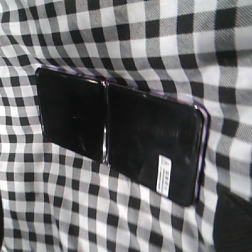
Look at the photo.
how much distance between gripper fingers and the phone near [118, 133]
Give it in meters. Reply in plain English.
From the end effector fingertips to the phone near [118, 133] it is 0.121 m.
